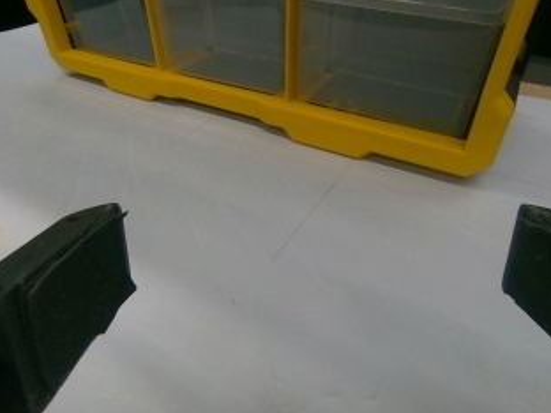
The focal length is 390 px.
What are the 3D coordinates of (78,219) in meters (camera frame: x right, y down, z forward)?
(-0.041, 0.003, 0.080)

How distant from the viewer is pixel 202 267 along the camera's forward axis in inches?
7.28

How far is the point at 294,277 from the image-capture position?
17.9cm

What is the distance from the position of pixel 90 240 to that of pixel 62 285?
0.036ft

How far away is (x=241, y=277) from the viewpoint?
0.180 meters

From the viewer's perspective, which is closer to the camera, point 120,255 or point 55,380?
point 55,380

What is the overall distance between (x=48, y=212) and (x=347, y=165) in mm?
181

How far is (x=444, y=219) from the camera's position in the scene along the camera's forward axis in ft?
0.687

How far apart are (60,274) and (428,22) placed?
204mm

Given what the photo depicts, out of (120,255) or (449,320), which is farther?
(449,320)

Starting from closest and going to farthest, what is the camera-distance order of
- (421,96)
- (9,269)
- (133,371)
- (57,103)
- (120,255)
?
1. (9,269)
2. (120,255)
3. (133,371)
4. (421,96)
5. (57,103)

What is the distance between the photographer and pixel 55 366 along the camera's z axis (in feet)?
0.215

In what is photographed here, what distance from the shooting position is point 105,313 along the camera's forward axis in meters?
0.081

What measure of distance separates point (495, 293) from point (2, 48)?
0.544 meters

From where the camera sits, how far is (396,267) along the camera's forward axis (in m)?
0.184

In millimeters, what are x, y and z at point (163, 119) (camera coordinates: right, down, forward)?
(-89, -69, 306)

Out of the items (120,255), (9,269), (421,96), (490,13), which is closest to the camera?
(9,269)

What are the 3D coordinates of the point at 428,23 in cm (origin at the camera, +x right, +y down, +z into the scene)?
(7.9, -9.5, 19.6)

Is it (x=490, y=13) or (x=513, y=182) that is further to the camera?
(x=513, y=182)

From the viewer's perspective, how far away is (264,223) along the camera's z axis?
0.210m

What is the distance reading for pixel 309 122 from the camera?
0.258 meters

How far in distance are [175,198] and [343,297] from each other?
114 mm

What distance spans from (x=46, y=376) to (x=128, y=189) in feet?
0.599
